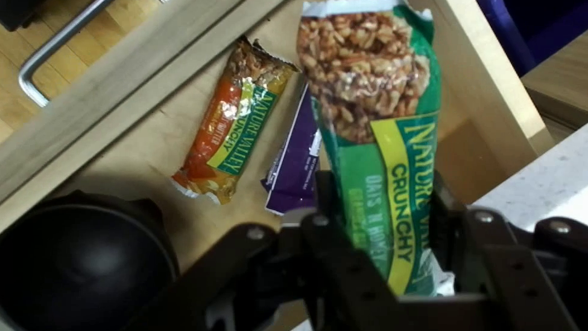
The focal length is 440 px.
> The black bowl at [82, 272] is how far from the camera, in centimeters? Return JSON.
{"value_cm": 34.4}
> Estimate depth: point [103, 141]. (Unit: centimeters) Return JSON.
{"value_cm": 23.1}
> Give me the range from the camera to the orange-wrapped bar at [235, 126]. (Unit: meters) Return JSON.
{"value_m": 0.303}
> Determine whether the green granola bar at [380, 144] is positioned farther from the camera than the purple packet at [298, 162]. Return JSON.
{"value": false}
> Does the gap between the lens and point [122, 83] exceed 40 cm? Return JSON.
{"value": false}
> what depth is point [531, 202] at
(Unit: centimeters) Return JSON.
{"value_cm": 21.2}
